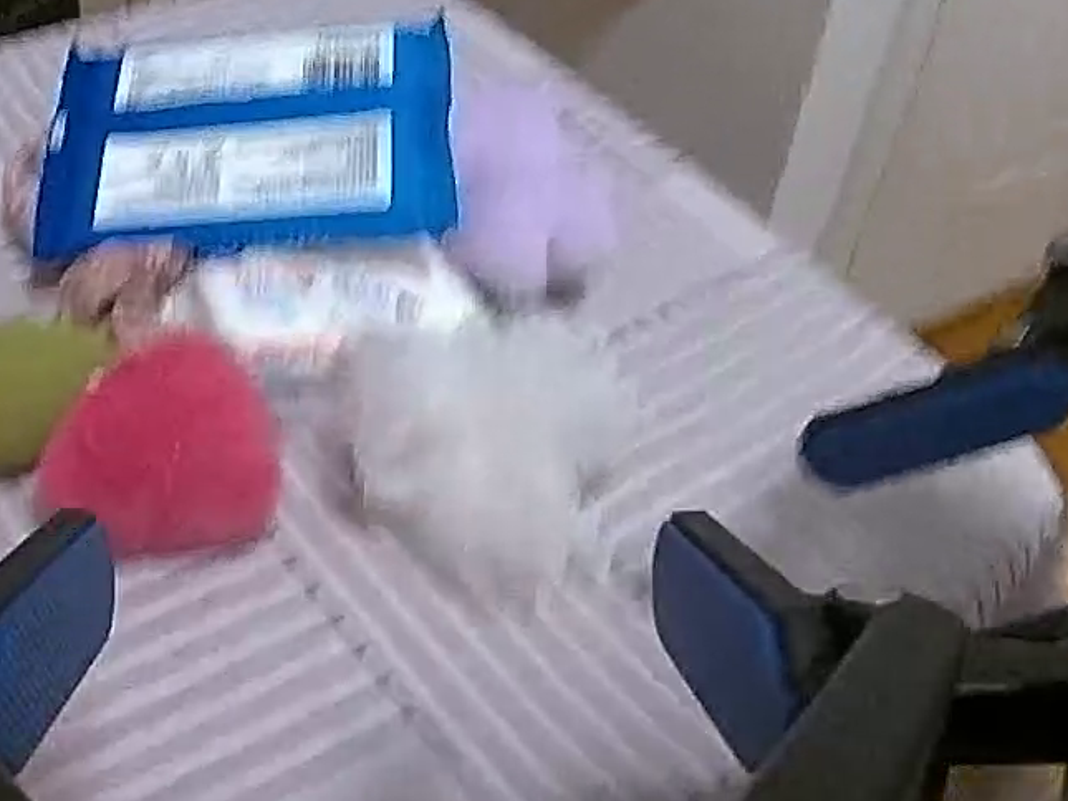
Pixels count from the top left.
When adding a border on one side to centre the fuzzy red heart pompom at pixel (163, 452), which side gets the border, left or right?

left

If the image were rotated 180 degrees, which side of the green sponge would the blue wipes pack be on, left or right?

left

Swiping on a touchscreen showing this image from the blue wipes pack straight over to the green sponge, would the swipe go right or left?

left

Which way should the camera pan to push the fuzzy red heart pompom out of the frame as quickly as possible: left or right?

right

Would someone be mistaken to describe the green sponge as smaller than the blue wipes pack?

no

